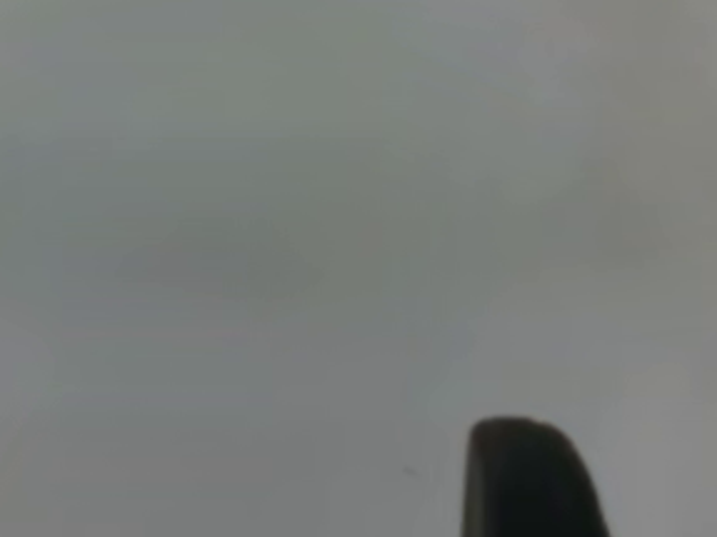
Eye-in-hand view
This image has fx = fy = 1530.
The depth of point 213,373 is 0.490 m.
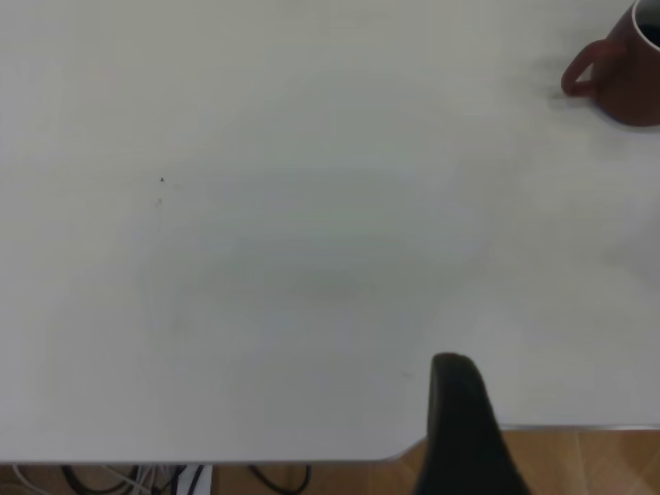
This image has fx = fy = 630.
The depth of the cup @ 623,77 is 0.529 m.
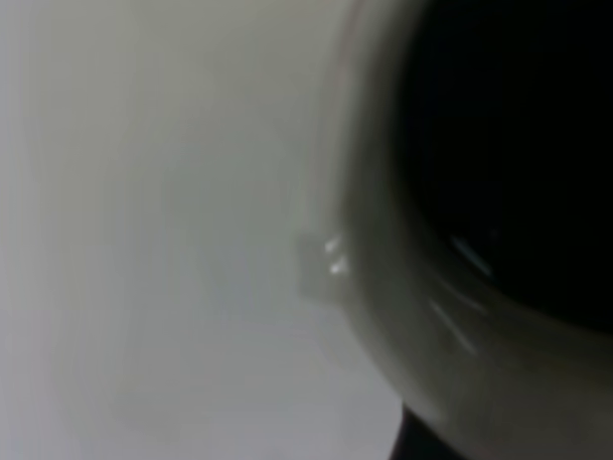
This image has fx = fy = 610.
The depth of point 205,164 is 0.182 m.
